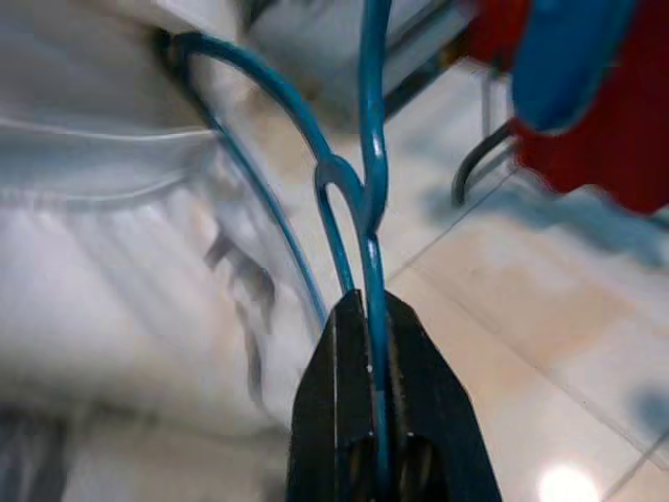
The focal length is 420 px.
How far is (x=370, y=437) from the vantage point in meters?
0.066

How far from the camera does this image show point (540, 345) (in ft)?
2.577

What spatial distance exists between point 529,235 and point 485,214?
103 mm

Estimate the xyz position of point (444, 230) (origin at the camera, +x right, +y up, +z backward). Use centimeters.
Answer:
(25.0, 2.9, -95.6)

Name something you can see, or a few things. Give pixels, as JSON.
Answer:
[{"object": "thin blue wire hanger", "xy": [362, 188]}]

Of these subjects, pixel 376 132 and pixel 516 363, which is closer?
pixel 376 132

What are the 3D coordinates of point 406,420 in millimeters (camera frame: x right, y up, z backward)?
(12, -29, -68)

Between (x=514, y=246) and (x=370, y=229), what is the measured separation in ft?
2.884

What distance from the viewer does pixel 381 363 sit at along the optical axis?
8.0cm

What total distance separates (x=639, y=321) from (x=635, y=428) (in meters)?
0.194

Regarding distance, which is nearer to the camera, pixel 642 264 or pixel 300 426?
pixel 300 426

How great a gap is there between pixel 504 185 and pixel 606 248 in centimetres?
24.6

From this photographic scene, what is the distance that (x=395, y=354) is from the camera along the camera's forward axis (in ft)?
0.261

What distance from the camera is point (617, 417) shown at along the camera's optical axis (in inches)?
27.13

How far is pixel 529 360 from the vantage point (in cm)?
77.9

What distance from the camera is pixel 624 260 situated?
0.818 metres

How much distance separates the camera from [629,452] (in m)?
0.655
